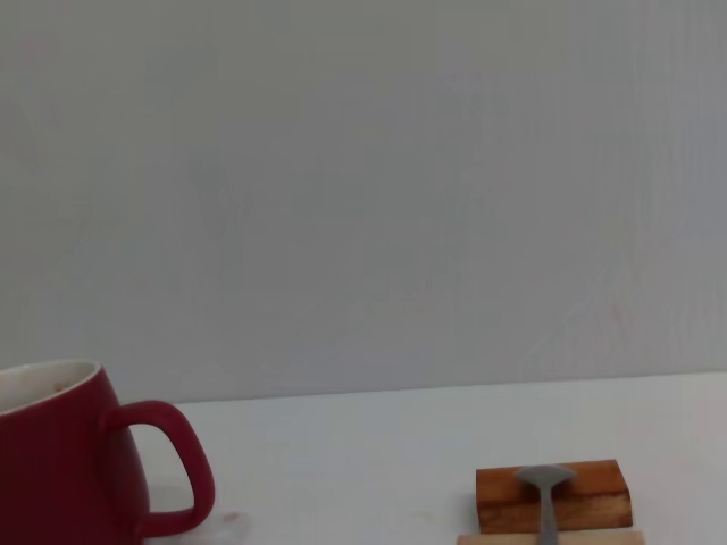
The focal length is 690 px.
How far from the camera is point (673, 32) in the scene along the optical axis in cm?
39.3

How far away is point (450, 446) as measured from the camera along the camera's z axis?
1.246 feet

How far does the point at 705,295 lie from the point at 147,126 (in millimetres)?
373

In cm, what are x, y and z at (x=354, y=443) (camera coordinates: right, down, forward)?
(-0.9, 9.9, 40.0)

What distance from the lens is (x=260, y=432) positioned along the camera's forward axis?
17.27 inches

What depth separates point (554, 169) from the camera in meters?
0.422

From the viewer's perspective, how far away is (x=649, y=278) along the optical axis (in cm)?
43.1

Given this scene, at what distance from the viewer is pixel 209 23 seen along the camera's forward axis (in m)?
0.430

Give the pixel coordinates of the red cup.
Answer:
[67,466]

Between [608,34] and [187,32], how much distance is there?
0.253m

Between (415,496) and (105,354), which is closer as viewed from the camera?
(415,496)

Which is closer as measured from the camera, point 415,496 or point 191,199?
point 415,496

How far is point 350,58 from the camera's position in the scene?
422mm

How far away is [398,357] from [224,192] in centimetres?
16.2

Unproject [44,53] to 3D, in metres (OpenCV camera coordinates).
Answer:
(-0.215, -0.145, 0.457)

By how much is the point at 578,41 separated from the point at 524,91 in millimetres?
40

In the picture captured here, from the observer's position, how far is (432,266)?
45.0cm
